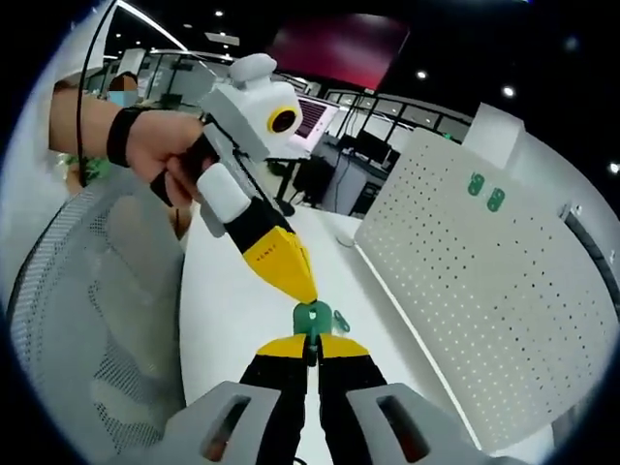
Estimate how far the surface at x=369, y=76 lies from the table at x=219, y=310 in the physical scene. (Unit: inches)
about 27.5 in
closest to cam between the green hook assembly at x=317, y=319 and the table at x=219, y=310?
the green hook assembly
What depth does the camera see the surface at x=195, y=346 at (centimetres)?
about 20.0 cm
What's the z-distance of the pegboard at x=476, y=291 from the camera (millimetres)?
about 271 mm
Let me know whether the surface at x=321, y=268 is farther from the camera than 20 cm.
yes
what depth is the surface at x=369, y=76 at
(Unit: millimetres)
about 454 mm
